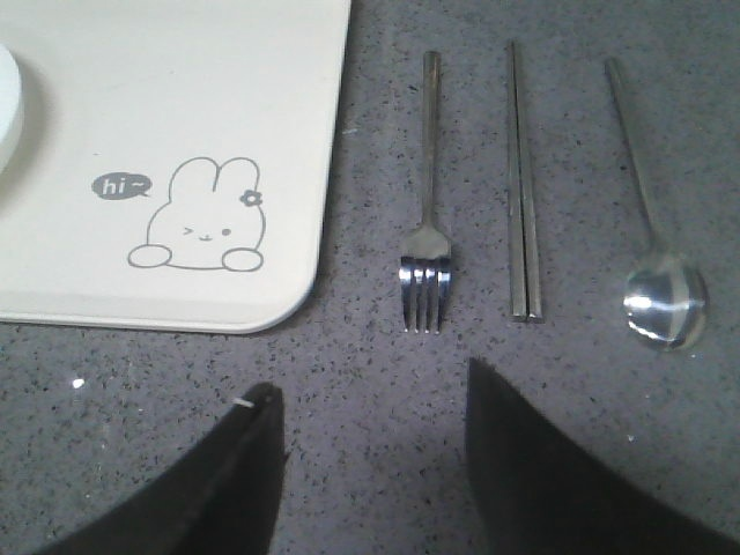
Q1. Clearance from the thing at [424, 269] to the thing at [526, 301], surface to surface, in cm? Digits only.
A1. 2.9

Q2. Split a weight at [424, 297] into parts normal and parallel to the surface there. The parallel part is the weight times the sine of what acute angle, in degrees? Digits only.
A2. 11

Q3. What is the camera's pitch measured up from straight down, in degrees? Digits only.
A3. 28

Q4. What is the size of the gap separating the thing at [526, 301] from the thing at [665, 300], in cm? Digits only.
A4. 3.7

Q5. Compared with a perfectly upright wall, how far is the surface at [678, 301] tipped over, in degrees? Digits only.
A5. 90

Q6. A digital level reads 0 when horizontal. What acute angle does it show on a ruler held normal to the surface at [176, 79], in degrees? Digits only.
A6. 90

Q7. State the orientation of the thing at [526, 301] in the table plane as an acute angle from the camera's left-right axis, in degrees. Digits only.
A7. 84

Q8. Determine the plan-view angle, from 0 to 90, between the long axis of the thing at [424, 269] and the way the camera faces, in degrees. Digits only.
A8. 7

